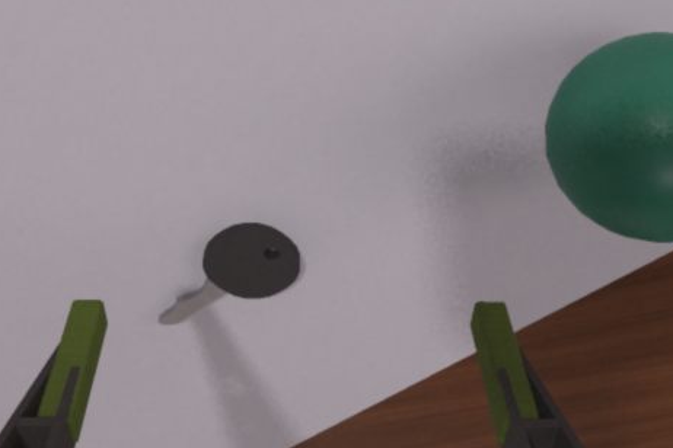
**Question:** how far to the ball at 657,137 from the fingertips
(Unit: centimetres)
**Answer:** Estimated at 7.6 centimetres.

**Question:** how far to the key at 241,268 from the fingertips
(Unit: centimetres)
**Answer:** Estimated at 4.1 centimetres.

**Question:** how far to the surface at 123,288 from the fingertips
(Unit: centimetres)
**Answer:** Estimated at 6.7 centimetres.

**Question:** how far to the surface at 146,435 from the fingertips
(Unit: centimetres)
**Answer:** Estimated at 12.2 centimetres.

